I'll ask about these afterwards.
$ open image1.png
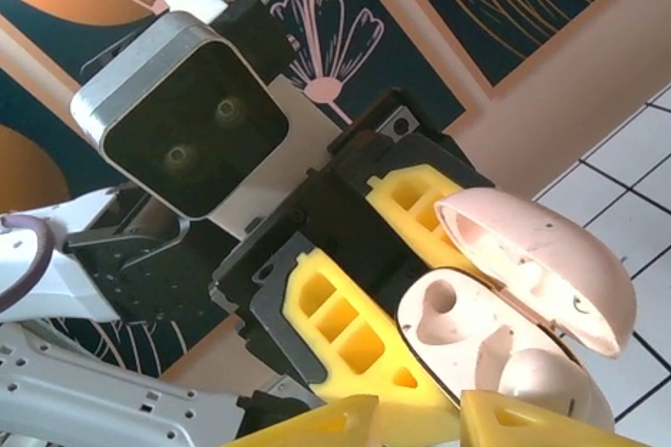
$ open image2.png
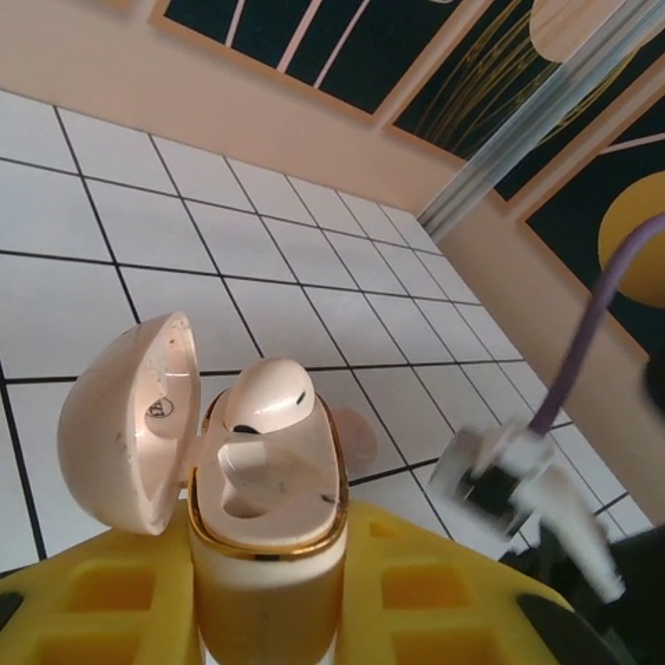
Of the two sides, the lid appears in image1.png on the right.
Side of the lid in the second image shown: left.
